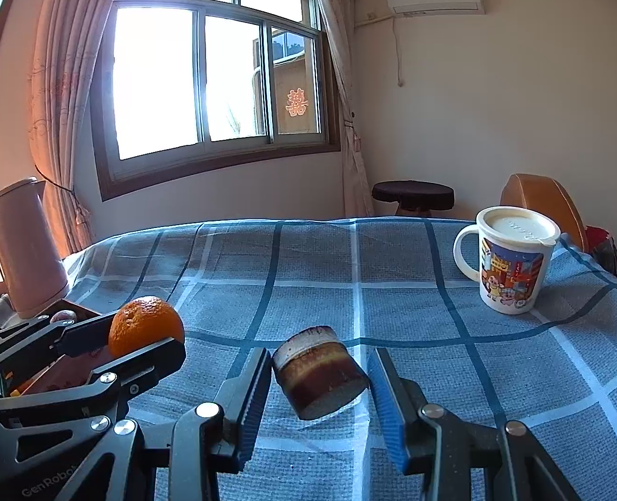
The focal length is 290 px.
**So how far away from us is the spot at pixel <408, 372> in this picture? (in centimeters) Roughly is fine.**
It's about 20 centimeters away.

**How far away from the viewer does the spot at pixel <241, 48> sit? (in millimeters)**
It's about 1471 millimeters away.

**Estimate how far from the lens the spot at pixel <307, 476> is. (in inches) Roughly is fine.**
About 5 inches from the camera.

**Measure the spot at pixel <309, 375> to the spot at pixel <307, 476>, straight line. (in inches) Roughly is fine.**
Estimated: 3 inches.

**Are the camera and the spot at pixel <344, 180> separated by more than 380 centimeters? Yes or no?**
no

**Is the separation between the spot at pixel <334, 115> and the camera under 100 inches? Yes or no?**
yes

